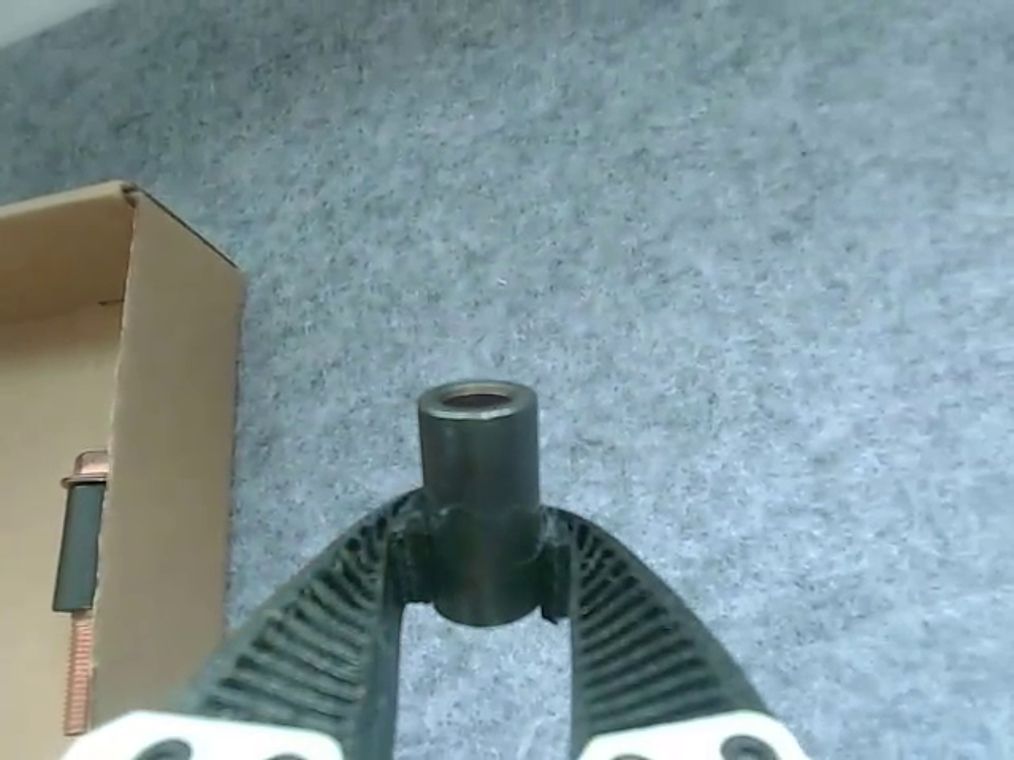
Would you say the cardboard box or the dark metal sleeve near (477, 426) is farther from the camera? The cardboard box.
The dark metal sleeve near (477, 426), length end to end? 0.036 m.
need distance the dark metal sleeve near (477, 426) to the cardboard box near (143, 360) 0.120 m.
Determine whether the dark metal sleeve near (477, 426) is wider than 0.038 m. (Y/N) N.
